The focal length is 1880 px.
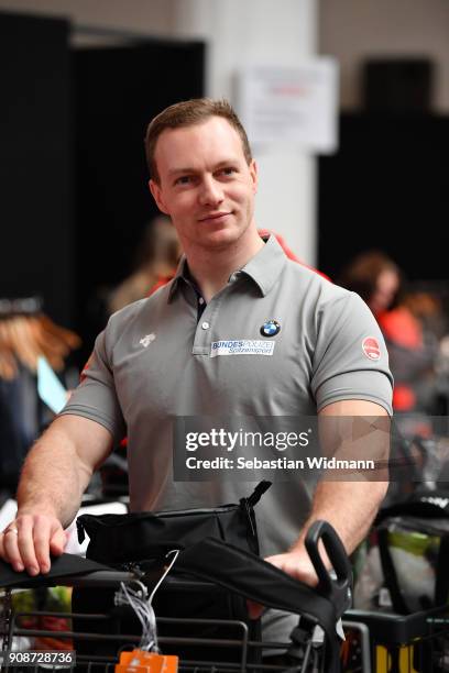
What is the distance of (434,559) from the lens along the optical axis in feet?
12.2

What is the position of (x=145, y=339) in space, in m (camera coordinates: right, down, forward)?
(-0.14, 0.00, 3.33)

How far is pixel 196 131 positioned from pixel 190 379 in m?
0.42

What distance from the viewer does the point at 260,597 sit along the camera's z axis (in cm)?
249

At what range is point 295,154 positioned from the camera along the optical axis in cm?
1112

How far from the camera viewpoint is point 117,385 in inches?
131

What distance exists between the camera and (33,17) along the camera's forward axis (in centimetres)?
968

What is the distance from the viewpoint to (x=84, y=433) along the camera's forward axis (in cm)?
332

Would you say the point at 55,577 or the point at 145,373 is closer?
the point at 55,577

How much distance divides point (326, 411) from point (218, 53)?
8206 mm

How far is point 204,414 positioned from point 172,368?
125 mm

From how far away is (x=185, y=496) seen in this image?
3.16 m

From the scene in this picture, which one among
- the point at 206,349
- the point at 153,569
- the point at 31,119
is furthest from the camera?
the point at 31,119

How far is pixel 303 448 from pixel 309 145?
8.14 meters

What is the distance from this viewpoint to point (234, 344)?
313 centimetres

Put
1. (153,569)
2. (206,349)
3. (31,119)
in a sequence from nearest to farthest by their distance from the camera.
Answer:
(153,569) → (206,349) → (31,119)

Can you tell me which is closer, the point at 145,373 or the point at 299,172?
the point at 145,373

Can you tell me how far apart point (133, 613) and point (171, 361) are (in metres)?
0.64

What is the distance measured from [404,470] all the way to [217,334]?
3.42 ft

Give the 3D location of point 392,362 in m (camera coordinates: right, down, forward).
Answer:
(0.84, 0.13, 9.47)

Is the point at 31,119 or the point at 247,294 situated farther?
the point at 31,119

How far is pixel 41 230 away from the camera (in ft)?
32.1

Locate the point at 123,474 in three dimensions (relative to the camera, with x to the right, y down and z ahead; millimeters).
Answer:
(-252, 345, 4706)
